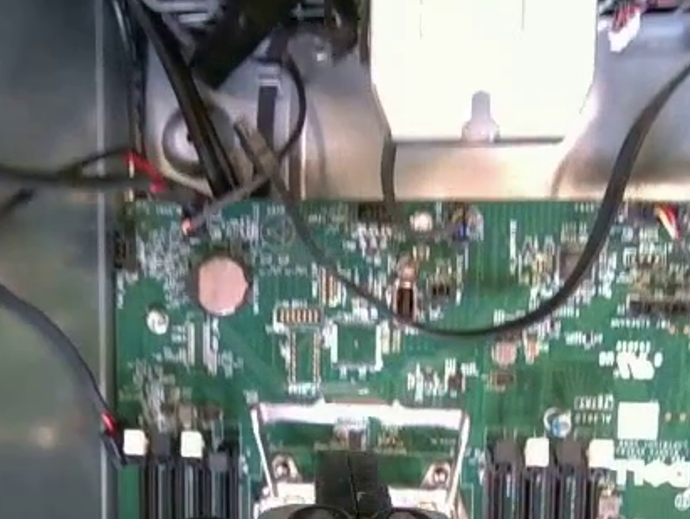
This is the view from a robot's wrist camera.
Is it point (172, 363) or point (51, 93) that's closer to the camera? Point (51, 93)
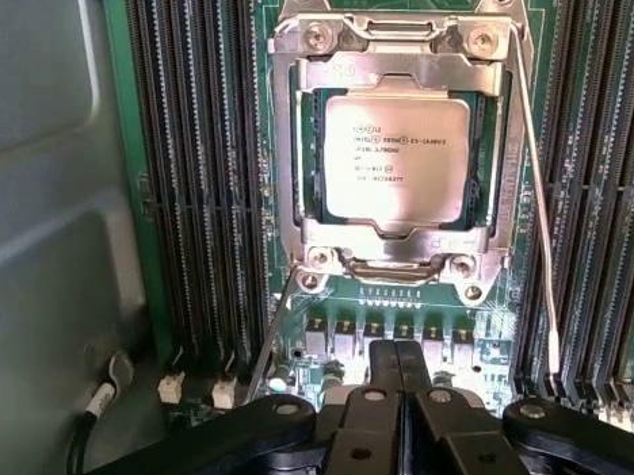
Is it point (370, 167) or point (331, 371) that's closer to the camera? Point (370, 167)
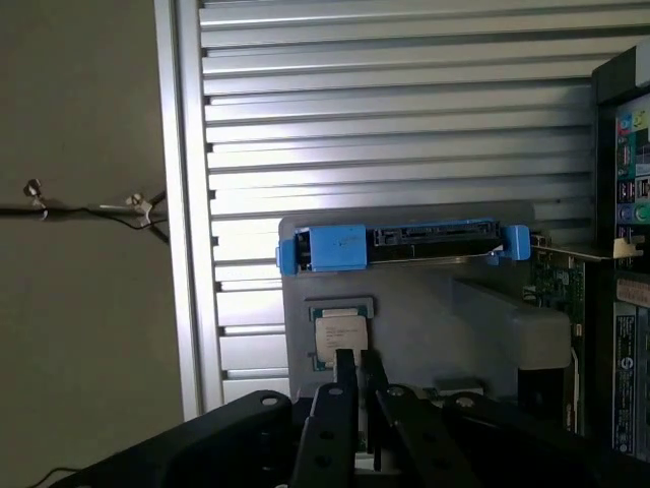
Is it point (287, 387) or point (86, 329) that's closer to the camera? Point (287, 387)
